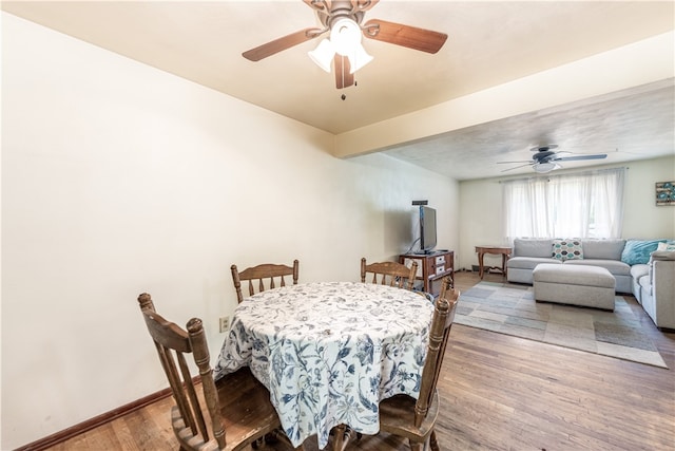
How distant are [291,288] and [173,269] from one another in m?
0.83

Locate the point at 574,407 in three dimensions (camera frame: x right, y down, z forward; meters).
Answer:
(1.48, 1.14, 1.69)

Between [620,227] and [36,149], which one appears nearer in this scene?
[36,149]

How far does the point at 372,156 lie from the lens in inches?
145

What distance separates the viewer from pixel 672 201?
436 cm

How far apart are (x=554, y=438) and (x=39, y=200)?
9.87ft

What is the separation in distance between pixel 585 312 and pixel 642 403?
2.05 m

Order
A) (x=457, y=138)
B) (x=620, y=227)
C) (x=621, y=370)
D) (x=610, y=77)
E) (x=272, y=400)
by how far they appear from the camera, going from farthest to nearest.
(x=620, y=227), (x=457, y=138), (x=621, y=370), (x=610, y=77), (x=272, y=400)

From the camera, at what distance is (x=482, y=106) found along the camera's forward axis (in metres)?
2.11

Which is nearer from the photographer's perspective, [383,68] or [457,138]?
[383,68]

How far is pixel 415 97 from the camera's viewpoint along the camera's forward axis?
2.23 m

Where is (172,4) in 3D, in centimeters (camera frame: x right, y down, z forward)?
(-79, -105, 129)

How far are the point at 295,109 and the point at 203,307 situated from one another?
1.83 metres

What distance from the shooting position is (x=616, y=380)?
1.96 metres

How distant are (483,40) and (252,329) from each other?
196 cm

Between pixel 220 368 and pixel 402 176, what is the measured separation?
12.3 feet

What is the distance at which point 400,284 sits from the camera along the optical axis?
6.82ft

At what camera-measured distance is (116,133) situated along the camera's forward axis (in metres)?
1.65

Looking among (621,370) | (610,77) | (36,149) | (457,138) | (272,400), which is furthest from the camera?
(457,138)

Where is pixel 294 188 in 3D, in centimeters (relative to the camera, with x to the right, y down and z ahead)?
(-42, -36, 266)

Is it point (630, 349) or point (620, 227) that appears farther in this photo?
point (620, 227)

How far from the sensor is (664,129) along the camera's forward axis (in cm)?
303

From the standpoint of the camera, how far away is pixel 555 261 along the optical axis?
471 cm
